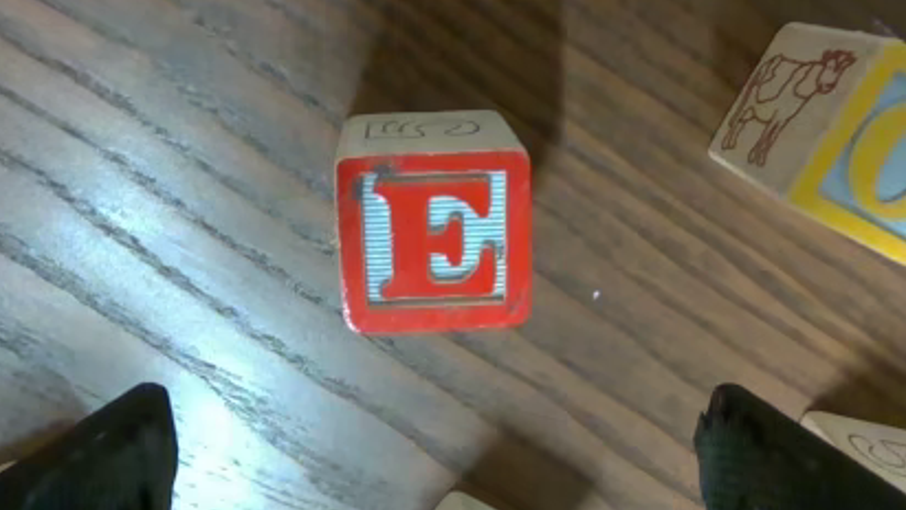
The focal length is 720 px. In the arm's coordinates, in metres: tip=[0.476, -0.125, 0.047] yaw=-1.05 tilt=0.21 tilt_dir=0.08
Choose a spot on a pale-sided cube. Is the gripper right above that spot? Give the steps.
Pale-sided cube: pixel (863, 130)
Spot straight below the gripper: (414, 344)
Gap right in the picture ~ 0.070 m
Gap up in the picture ~ 0.036 m
Picture right, in the arm's axes = (cos(yaw), sin(yaw)) = (cos(-1.05), sin(-1.05)) = (0.498, -0.867)
Picture up, in the arm's axes = (-sin(yaw), cos(yaw)) = (0.867, 0.498)
Move = gap right * picture right + gap up * picture up = 0.070 * (0.498, -0.867) + 0.036 * (0.867, 0.498) = (0.066, -0.043) m
Target = tip + move = (0.476, -0.125) + (0.066, -0.043) = (0.542, -0.168) m
Length of the move = sqrt(0.066**2 + (-0.043)**2) = 0.079 m
Lined up (within 0.02 m)? 0.079 >= 0.02, so no
